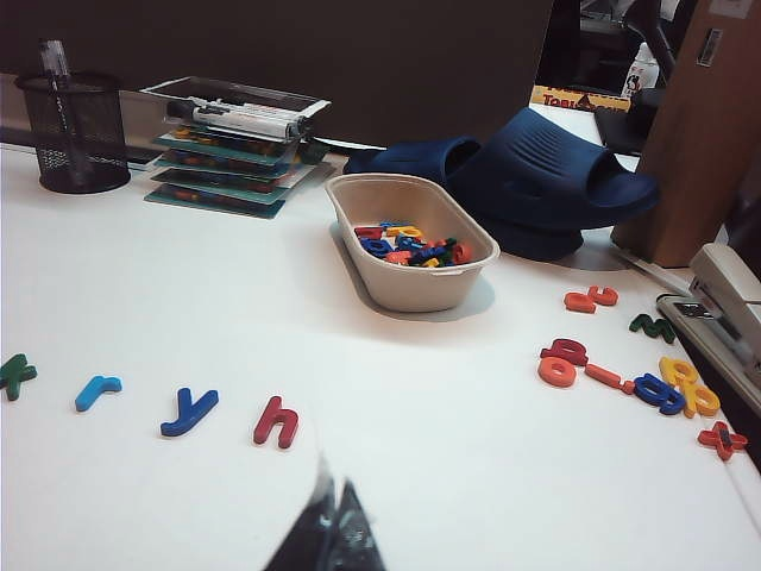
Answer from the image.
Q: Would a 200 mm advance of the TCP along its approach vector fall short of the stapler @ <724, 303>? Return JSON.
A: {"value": true}
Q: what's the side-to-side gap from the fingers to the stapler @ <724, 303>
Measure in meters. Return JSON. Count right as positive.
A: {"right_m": 0.250}
